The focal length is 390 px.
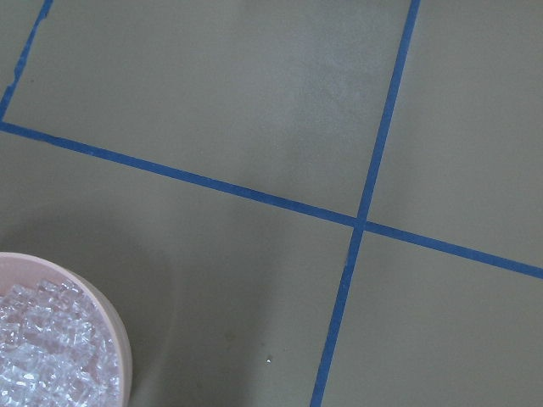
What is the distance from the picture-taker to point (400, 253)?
394mm

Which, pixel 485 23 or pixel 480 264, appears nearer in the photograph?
pixel 480 264

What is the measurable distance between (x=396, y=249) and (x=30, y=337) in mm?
349

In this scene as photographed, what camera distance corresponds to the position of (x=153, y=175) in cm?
41.0

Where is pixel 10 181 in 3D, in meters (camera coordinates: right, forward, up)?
(-0.275, 0.411, 0.022)

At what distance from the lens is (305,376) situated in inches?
14.76

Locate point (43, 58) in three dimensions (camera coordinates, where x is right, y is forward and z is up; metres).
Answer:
(-0.255, 0.436, 0.161)

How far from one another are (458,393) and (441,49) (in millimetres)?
356

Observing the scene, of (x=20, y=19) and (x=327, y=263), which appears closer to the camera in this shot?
(x=327, y=263)

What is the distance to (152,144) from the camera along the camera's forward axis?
416mm

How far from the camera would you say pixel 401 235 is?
15.64 inches

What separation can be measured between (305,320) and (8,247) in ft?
1.02

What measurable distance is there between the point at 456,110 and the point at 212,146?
0.26m

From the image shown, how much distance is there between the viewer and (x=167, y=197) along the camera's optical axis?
40.6cm

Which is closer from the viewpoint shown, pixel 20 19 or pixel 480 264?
pixel 480 264

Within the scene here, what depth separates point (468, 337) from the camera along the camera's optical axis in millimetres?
379

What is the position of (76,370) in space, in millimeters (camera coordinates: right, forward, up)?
(-169, 338, -145)

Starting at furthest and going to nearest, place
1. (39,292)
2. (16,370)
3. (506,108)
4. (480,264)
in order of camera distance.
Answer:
(506,108)
(480,264)
(39,292)
(16,370)

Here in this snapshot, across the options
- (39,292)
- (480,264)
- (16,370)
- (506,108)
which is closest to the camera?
(16,370)

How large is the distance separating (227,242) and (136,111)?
0.572ft

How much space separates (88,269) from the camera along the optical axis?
394 mm

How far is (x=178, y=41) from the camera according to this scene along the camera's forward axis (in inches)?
17.22

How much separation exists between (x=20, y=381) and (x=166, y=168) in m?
0.23
